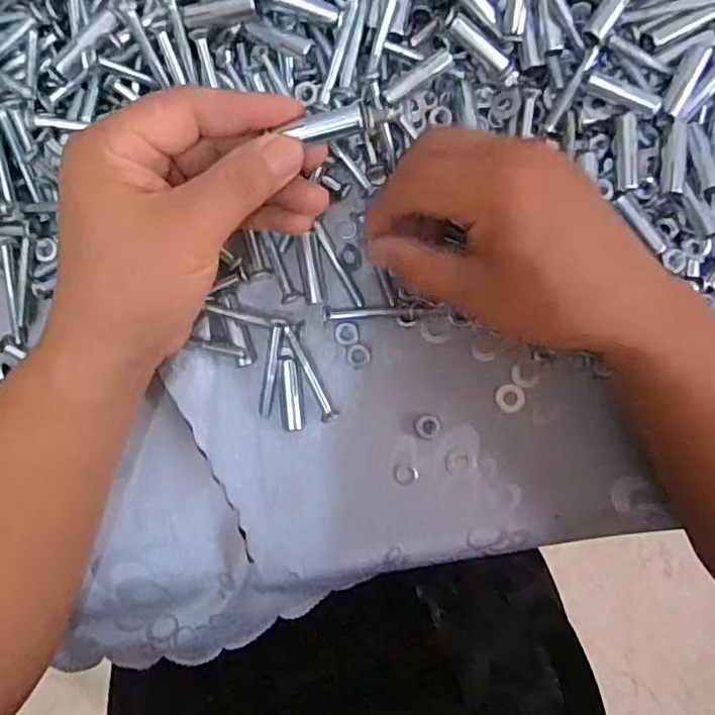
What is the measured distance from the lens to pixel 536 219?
250 millimetres

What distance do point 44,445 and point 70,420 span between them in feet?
0.048

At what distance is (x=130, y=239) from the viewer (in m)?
0.232

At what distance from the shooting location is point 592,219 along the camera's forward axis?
267 millimetres

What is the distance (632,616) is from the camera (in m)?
1.138

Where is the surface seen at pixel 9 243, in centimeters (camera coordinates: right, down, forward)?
(-17.9, -5.9, 32.1)

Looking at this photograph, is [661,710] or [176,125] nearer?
[176,125]

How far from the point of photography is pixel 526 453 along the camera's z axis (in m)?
0.352

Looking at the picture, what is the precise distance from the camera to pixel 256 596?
351 mm

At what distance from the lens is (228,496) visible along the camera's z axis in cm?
33.6

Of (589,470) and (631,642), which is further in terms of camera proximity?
(631,642)

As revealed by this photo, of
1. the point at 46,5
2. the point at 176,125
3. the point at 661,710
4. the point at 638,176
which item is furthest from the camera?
the point at 661,710

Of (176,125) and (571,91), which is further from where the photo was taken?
(571,91)

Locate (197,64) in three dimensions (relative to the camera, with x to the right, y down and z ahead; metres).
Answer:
(-0.082, -0.151, 0.320)

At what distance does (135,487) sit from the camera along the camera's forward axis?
1.099ft

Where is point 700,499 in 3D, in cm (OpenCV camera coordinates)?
(17.8, 7.3, 32.2)

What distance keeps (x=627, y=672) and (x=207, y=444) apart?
1124 millimetres

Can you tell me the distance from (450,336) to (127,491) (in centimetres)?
19.5

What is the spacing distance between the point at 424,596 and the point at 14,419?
1.196 ft

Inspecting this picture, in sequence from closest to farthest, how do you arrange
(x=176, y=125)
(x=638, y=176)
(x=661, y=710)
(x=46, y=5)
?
1. (x=176, y=125)
2. (x=46, y=5)
3. (x=638, y=176)
4. (x=661, y=710)

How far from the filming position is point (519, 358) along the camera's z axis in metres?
0.351

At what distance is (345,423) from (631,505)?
170 millimetres

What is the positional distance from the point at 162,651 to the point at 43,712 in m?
0.918
